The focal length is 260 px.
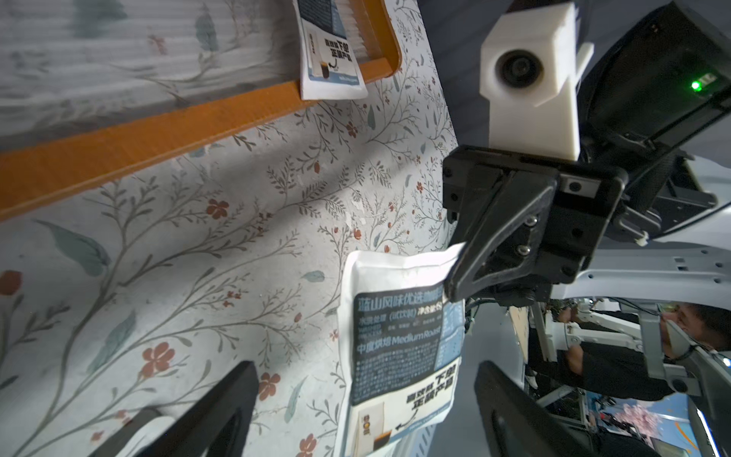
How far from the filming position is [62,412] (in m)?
0.114

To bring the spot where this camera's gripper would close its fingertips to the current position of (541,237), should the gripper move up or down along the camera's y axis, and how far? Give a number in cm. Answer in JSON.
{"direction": "up", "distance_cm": 4.5}

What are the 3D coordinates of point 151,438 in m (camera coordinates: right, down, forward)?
(-0.113, 0.104, 0.135)

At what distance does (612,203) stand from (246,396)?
0.186 m

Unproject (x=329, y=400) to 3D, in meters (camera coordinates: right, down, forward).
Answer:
(-0.031, 0.143, 0.226)

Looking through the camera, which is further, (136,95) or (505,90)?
(136,95)

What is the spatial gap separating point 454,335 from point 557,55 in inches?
4.91

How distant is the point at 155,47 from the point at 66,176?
99 millimetres

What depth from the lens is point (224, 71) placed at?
0.192 metres

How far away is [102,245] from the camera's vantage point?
131 millimetres

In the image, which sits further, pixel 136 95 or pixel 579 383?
pixel 579 383

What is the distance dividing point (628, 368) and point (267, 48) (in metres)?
1.740

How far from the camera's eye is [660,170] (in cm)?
17.5

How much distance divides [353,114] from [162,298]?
0.252 meters

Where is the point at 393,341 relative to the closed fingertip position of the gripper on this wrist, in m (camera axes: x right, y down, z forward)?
(0.012, -0.005, 0.015)

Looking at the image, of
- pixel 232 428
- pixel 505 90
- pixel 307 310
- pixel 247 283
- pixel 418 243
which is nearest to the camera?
pixel 232 428

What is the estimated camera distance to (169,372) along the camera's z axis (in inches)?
5.69

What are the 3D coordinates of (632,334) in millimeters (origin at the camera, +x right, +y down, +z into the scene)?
(1156, 432, 1100)

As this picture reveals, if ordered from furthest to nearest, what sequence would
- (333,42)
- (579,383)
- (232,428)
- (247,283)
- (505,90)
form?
(579,383) > (333,42) > (247,283) > (505,90) > (232,428)

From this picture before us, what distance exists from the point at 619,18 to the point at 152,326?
0.739 m

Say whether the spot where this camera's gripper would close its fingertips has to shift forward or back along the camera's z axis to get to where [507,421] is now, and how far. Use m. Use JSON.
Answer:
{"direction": "back", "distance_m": 0.021}

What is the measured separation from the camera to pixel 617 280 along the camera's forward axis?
324 millimetres

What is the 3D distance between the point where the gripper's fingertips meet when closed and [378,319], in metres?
0.019

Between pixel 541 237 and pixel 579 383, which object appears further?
pixel 579 383

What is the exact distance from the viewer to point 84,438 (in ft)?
0.386

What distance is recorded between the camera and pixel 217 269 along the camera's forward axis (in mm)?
171

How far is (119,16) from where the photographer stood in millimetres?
147
